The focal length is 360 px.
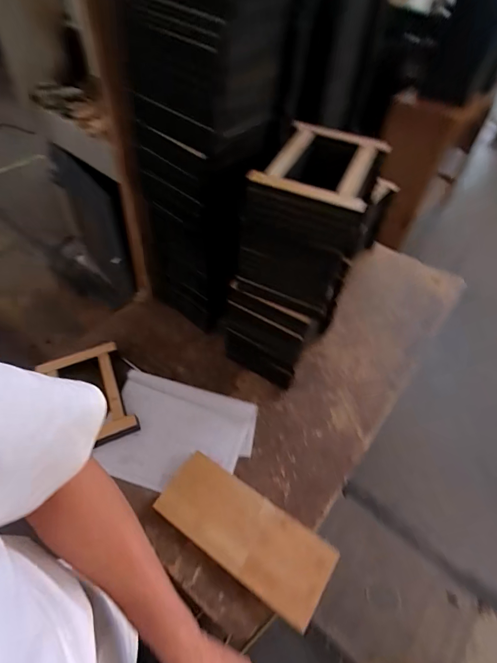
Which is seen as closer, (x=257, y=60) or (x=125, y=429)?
(x=257, y=60)

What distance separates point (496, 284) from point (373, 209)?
1534 millimetres

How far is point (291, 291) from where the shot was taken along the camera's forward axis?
2.290 ft

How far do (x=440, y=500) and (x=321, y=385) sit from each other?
128.5 cm

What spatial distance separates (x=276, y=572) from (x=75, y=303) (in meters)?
1.723

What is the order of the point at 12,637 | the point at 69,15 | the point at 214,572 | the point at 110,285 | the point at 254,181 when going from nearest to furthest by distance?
the point at 12,637 < the point at 254,181 < the point at 214,572 < the point at 69,15 < the point at 110,285

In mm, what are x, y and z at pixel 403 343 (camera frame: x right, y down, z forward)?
(430, 34, 1014)

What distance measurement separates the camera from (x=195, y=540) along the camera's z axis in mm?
667

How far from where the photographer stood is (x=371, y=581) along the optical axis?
1333mm

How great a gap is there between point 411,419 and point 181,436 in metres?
1.588

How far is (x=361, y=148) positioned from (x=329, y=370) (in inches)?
20.58

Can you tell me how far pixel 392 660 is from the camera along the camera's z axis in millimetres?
1169

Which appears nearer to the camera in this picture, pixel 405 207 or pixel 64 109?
pixel 64 109

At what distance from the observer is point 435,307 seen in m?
1.059

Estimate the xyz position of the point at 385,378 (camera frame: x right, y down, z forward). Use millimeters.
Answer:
(343, 118, 915)

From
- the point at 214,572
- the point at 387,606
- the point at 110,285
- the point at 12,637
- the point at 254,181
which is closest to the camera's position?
the point at 12,637

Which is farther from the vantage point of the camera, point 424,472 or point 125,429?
point 424,472

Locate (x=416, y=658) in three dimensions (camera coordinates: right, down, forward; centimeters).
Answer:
(57.3, 111.5, 124.4)

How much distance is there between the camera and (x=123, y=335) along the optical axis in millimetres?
1001

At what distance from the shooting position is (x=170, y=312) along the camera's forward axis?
1009 mm

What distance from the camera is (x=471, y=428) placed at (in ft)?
6.258

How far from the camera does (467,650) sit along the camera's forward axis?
1.282m

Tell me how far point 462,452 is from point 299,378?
137.1 cm
